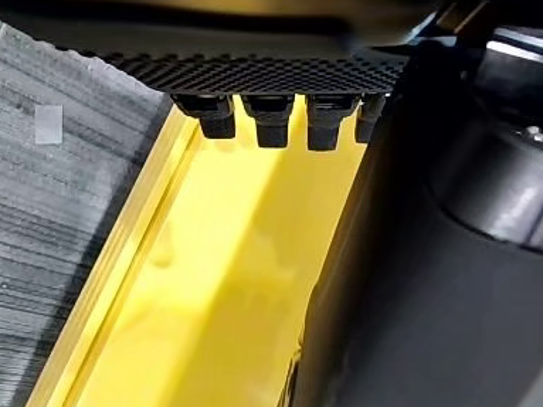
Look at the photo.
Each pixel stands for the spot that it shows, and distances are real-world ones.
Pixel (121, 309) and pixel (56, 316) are 203 millimetres apart.
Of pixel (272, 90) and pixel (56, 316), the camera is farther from pixel (56, 316).
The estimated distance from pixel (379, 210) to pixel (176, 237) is 331 millimetres.
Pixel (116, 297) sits 366 millimetres from the camera.
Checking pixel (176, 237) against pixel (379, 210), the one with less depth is pixel (379, 210).
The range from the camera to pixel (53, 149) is 480 millimetres.
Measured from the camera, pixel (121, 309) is 370 millimetres away.
